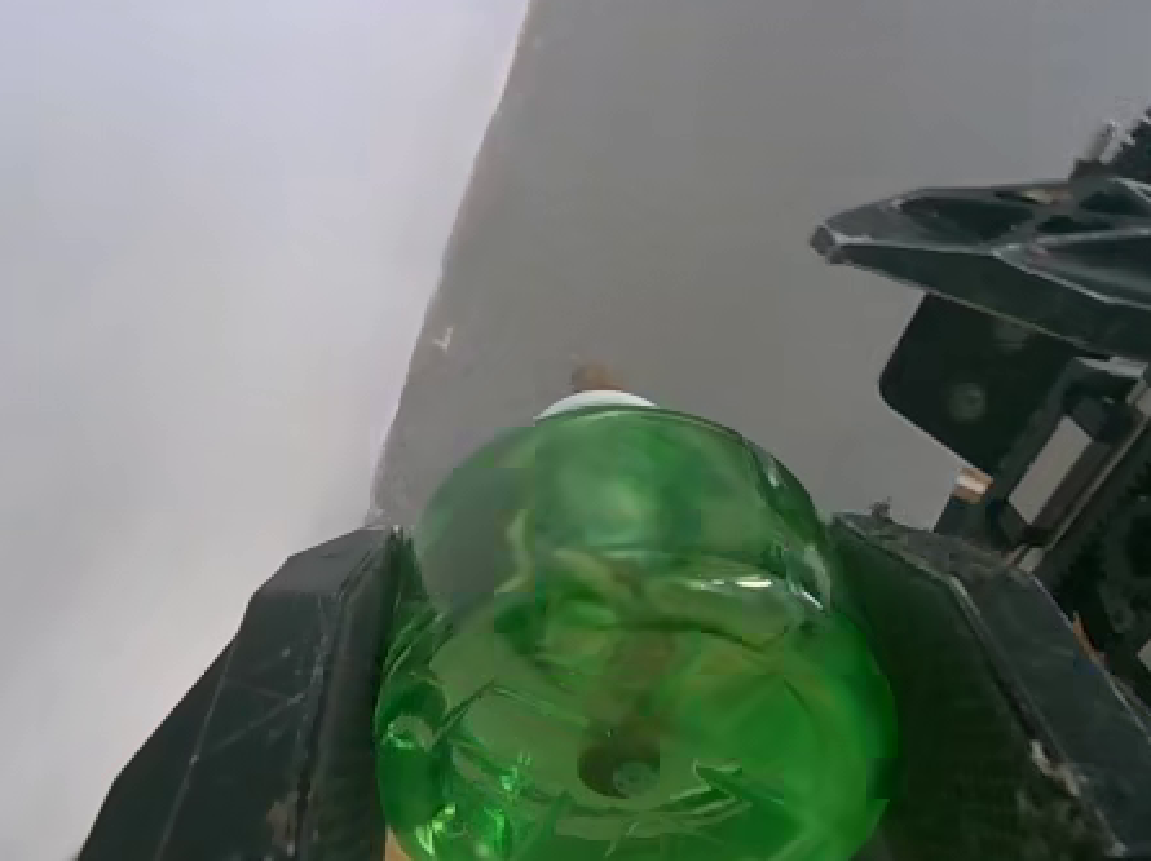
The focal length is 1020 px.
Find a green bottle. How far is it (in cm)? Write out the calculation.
Location: (634, 733)
Edge pixels: (386, 673), (878, 673)
Apparent span = 878 - 386 = 492 px
Physical span ≈ 3.9 cm
Distance from the camera = focal length * physical span / apparent span = 1020 * 3.9 / 492 = 8.1 cm
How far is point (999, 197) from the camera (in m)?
0.13
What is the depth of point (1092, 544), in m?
0.16
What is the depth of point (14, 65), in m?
0.21
